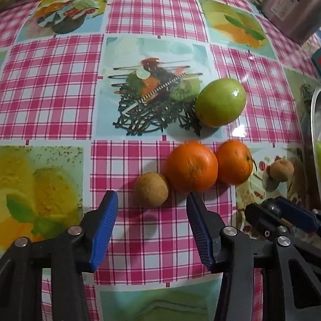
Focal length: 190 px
From where the picture was taken, the small brown fruit at (151, 189) is about one hundred twenty-seven millimetres away.
The true width of the small brown fruit at (151, 189) is twenty-five millimetres.
